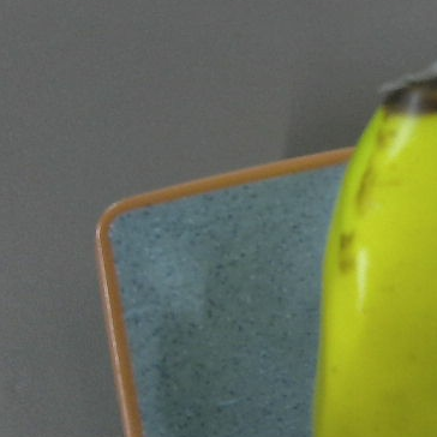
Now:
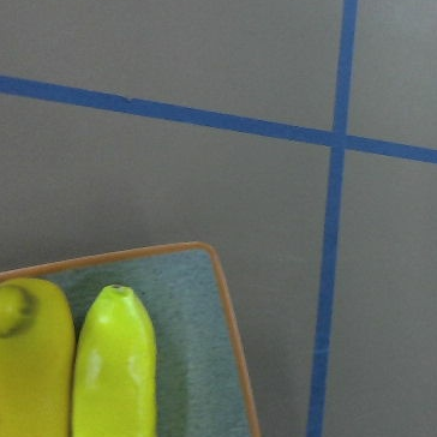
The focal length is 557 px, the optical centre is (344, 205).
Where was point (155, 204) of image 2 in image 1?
out of view
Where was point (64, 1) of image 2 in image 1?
out of view
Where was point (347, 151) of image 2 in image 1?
out of view
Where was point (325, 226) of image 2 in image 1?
out of view
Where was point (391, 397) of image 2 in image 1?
out of view
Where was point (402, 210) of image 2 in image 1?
out of view
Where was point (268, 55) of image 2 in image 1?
out of view
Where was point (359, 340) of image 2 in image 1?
out of view
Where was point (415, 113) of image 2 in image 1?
out of view
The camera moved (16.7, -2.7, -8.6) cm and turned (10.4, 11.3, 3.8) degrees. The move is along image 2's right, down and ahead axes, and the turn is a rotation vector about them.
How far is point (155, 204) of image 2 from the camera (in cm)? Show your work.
Match in image 1: out of view, so can't triangulate
Depth by eye ≈ 33.1 cm
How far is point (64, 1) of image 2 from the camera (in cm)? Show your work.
Match in image 1: out of view, so can't triangulate
Depth by eye ≈ 32.7 cm
